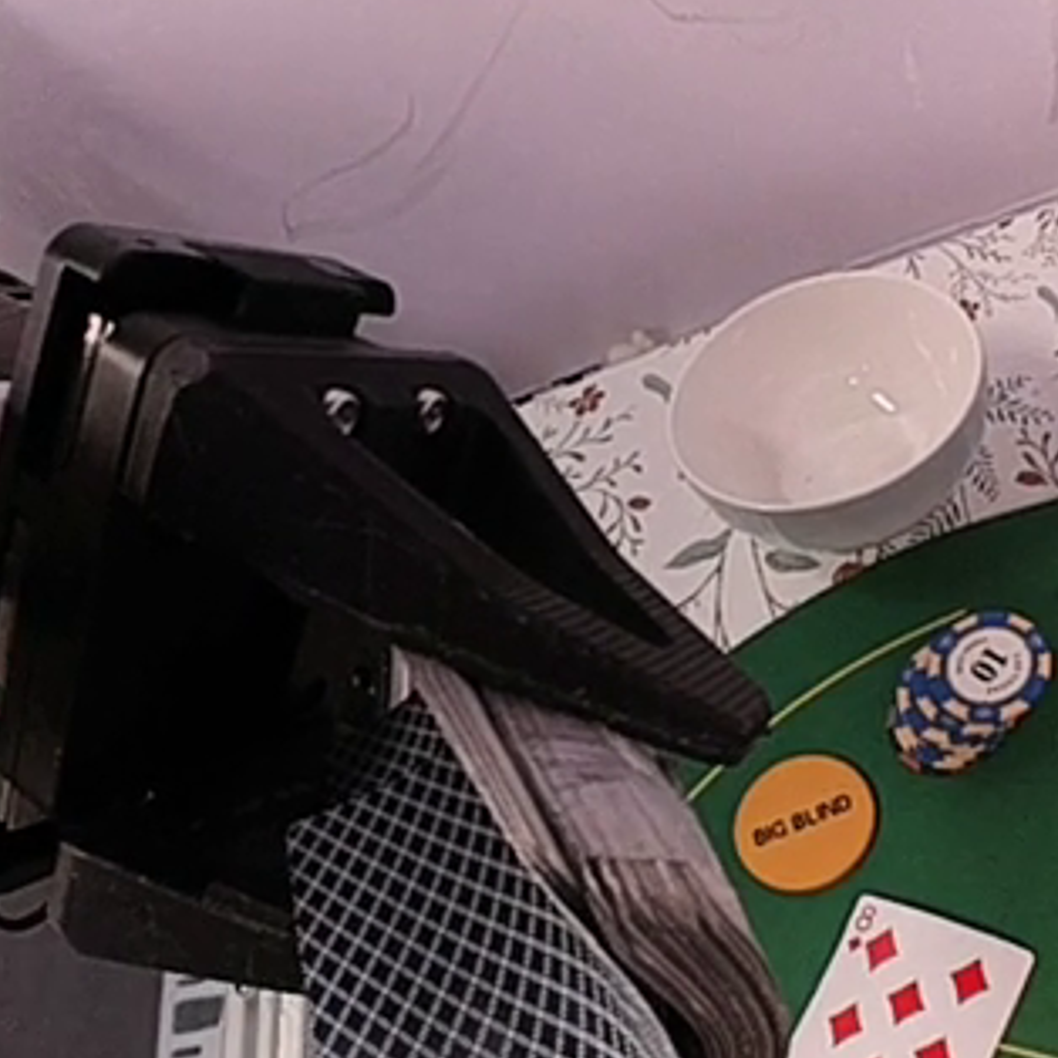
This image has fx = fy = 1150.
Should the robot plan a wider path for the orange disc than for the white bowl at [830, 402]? no
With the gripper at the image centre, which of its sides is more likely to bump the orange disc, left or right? right
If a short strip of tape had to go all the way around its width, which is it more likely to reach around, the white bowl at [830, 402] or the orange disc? the orange disc
